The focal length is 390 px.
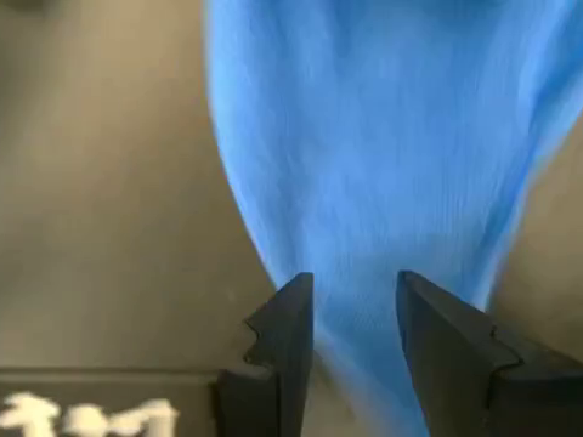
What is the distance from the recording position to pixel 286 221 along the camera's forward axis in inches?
5.33

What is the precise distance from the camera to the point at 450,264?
118mm

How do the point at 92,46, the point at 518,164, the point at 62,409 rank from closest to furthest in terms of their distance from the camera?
1. the point at 62,409
2. the point at 518,164
3. the point at 92,46

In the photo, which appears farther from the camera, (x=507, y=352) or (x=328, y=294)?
(x=328, y=294)

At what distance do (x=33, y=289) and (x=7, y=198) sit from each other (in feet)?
0.137

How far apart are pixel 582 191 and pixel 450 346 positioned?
74 mm

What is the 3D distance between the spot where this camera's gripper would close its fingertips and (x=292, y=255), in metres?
0.031

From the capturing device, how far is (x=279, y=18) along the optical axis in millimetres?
141

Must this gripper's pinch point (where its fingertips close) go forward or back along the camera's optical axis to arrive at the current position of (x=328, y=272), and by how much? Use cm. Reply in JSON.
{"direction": "forward", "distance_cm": 2.1}

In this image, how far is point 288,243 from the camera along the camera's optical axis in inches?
5.30

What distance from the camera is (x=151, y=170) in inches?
6.07

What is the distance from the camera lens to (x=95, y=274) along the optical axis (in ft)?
0.516

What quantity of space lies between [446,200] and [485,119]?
0.028 meters

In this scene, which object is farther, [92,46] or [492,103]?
[92,46]

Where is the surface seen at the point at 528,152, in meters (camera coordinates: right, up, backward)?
(0.072, 0.020, -0.114)

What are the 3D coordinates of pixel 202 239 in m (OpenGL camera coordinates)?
(-0.032, -0.008, -0.145)

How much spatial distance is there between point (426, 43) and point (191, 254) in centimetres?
10.9

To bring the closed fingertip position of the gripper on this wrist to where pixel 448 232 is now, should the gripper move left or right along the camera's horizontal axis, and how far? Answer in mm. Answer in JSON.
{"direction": "right", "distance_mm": 31}

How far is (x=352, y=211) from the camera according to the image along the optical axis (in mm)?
129

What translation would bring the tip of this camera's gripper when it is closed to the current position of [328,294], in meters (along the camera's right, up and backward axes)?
(-0.005, -0.006, -0.021)

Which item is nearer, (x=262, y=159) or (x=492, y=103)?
(x=492, y=103)

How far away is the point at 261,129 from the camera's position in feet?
0.461

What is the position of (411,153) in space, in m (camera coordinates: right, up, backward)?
(0.039, 0.021, -0.125)

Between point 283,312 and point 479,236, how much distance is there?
7.1cm

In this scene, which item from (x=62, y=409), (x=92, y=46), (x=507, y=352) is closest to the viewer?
(x=62, y=409)

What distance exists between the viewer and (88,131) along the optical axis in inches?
6.50
